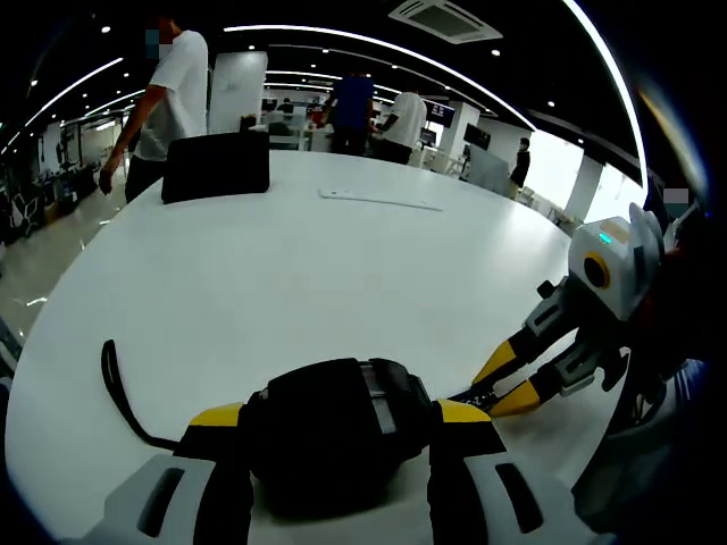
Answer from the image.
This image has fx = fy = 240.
The black tape measure case at 336,425 is at a depth of 67 millimetres.
The spot at 301,237 is at a depth of 306 millimetres.
The spot at 267,337 is at a depth of 185 millimetres.
The spot at 266,346 is at a depth of 178 millimetres.
